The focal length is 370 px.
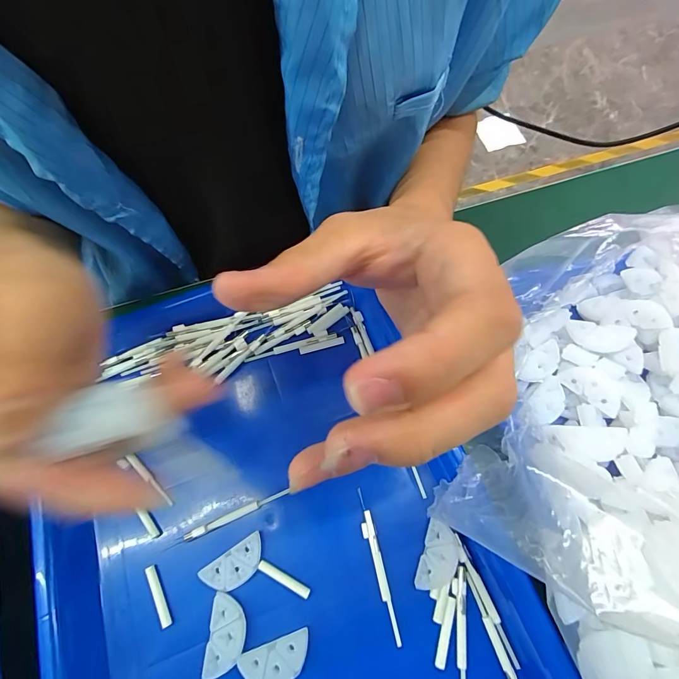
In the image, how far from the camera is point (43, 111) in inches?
6.53

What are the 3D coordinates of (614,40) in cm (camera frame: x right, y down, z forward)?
(102.1, -111.0, 138.8)

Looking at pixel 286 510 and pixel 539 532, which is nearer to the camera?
pixel 539 532

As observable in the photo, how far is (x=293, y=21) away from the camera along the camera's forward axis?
0.148 metres

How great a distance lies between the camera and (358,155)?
0.236 m

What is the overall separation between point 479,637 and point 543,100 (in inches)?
64.03

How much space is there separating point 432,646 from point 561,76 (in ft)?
5.705

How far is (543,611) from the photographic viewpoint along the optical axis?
0.191 m

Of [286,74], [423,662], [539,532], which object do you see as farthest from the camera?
[423,662]

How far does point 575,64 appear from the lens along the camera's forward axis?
4.405 feet

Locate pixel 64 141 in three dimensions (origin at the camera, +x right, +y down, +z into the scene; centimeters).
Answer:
(-13.0, -9.4, 17.7)

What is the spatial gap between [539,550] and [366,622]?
12.6 cm

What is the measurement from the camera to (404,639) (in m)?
0.208

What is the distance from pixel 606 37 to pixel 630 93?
0.291m

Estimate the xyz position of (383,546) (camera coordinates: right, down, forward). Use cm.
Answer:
(2.7, 12.5, 22.6)

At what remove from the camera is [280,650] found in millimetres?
204

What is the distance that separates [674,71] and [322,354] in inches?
74.06

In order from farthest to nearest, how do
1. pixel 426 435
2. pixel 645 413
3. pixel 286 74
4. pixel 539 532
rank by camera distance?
1. pixel 645 413
2. pixel 286 74
3. pixel 539 532
4. pixel 426 435

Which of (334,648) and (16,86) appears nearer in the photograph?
(16,86)

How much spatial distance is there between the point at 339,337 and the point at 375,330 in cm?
2.8

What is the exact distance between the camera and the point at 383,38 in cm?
17.5

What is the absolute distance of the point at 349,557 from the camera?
8.85 inches

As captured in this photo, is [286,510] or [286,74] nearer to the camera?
[286,74]
